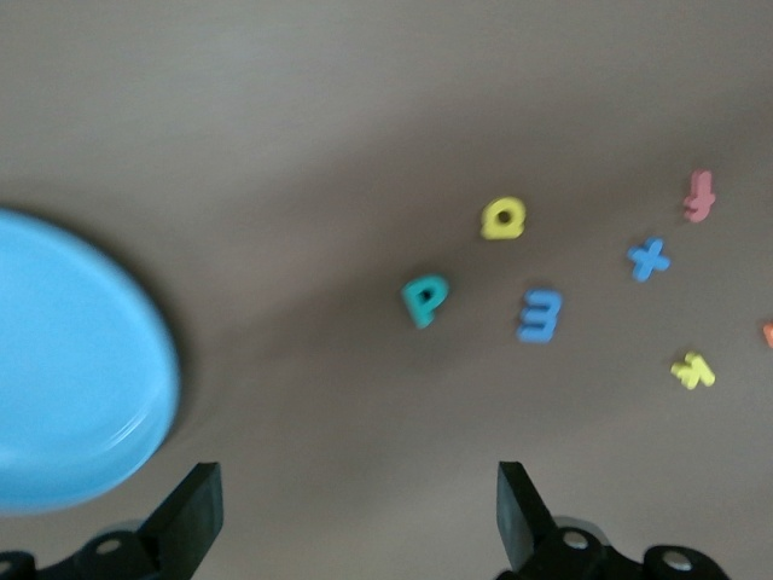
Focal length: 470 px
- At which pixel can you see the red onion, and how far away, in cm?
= No red onion in this image
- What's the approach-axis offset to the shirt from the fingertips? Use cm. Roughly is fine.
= No shirt in this image
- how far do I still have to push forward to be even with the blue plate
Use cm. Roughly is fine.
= 13
